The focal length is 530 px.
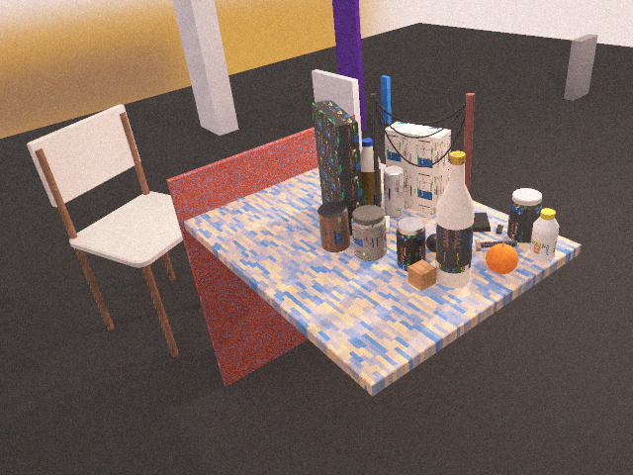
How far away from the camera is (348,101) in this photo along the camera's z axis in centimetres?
275.4

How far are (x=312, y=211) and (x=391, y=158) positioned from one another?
0.271 m

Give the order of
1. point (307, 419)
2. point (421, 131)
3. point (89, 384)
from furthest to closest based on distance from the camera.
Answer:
point (89, 384), point (307, 419), point (421, 131)

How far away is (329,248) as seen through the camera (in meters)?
1.326

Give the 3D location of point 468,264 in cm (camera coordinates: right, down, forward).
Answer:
(32.7, 5.9, 114.1)

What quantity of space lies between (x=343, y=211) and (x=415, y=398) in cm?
82.7

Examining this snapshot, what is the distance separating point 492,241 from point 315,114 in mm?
552

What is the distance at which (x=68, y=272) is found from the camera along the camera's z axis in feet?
8.793

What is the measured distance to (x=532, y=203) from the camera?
121.8cm

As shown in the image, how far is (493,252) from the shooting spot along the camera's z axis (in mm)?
1165

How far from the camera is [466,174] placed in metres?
1.293

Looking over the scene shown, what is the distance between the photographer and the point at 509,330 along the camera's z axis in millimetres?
2006

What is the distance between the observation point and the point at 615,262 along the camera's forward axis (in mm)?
2283

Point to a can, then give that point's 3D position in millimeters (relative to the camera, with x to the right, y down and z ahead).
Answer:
(334, 227), at (45, -25, 1288)

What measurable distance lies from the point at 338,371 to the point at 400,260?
32.47 inches

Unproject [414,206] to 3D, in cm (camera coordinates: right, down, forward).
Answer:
(27.2, -8.6, 146.1)

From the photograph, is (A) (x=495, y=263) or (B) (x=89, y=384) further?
(B) (x=89, y=384)

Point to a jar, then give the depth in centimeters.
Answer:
(369, 233), 123.5 centimeters

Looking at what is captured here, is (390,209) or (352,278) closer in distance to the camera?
(352,278)
